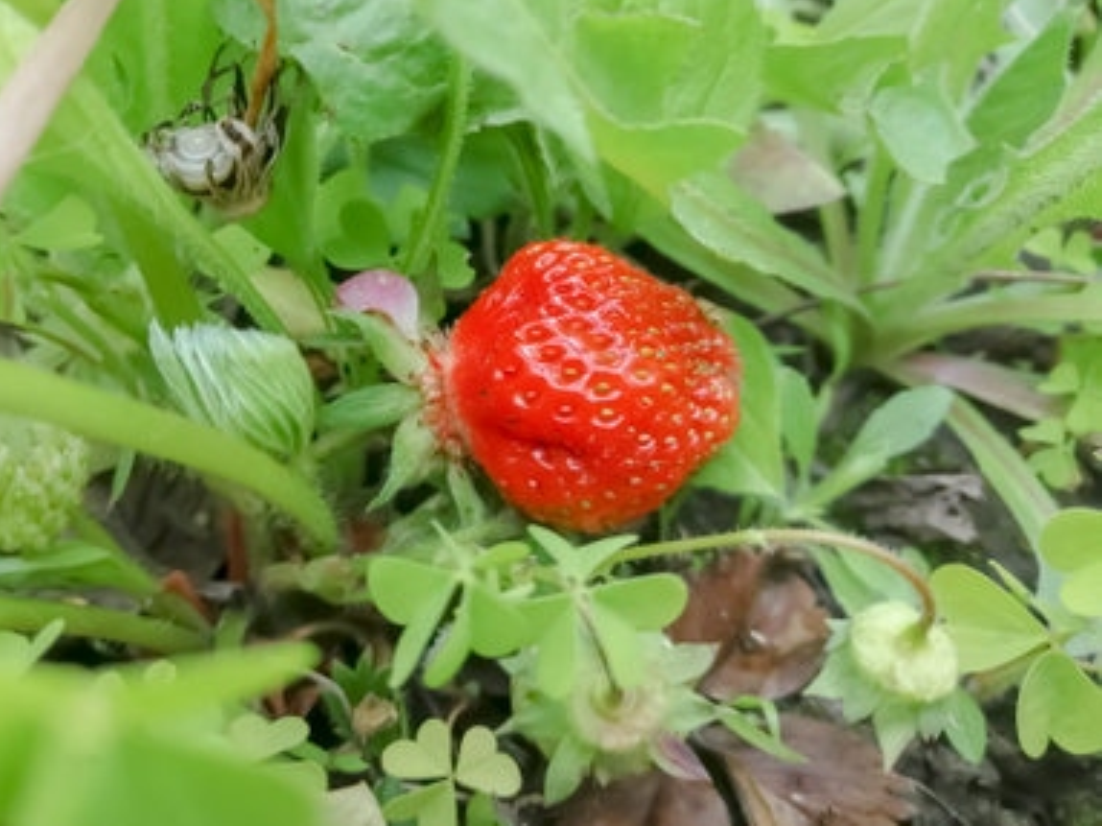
the green leaf located at (338, 4) distance from lens - 20.2 cm.
grip width for the ripe red strawberry located at (585, 387) - 2.6 cm.
the thin green stem located at (113, 427) → the green leaf located at (338, 4) length - 4.7 cm.
the ripe red strawberry located at (585, 387) camera depth - 20.4 cm.
